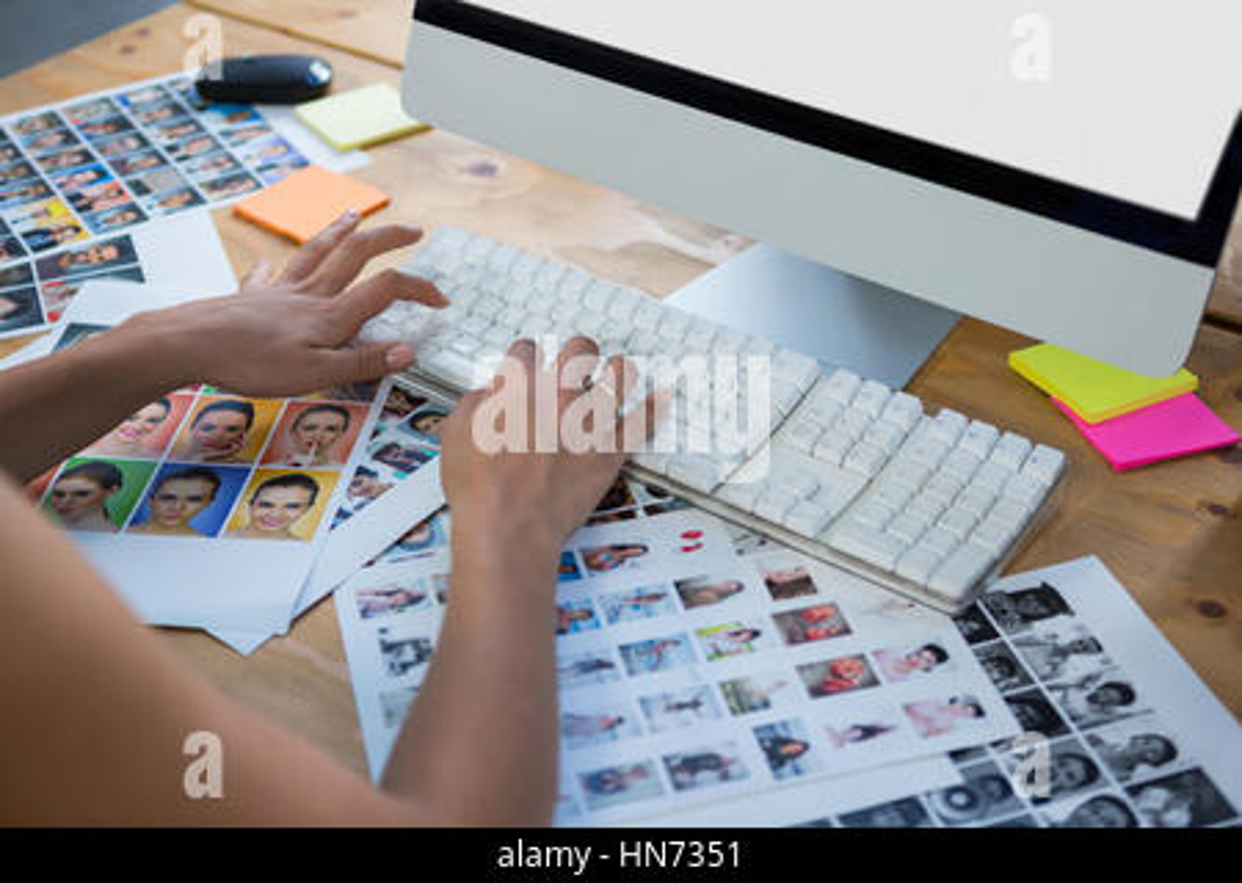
Q1. Looking at this photo, what's the depth of the white keyboard, in metres?
A1. About 0.87 m from the camera.

Q2. When you look at this picture and think about how far things are from the camera, which would you say is nearer, the yellow sticky note near (1094, 382) or the orange sticky note near (310, 202)?
A2. Looks like the yellow sticky note.

Q3. What is the distance between the camera and the monitor stand, in metres?
A3. The monitor stand sits about 1.01 m away.

Q4. What's the z-distance of the surface at (117, 404) from the camera, in metres?
A4. Approximately 0.92 m.

Q5. how about the surface at (161, 487), is it farther than 2 m from the camera
True or false?
A5. False

Q6. Depth reading at the surface at (799, 724), in metres?
A6. Estimated at 0.79 m.

